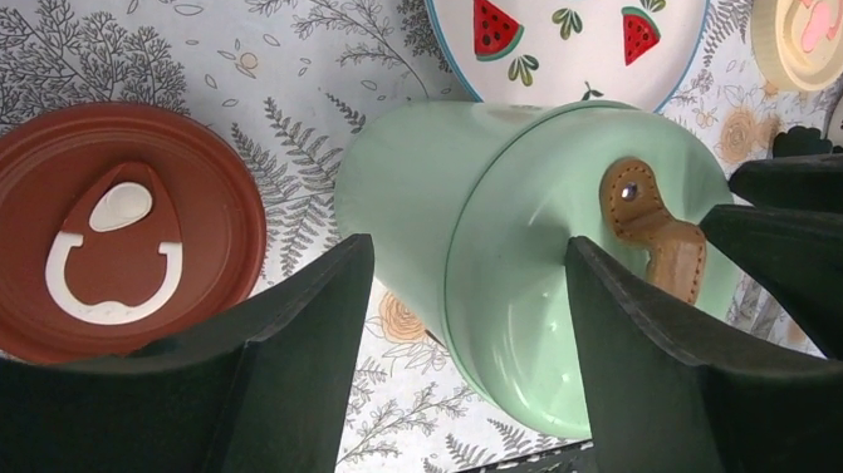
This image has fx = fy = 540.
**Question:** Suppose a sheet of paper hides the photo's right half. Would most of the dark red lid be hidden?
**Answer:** No.

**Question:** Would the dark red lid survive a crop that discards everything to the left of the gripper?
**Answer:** No.

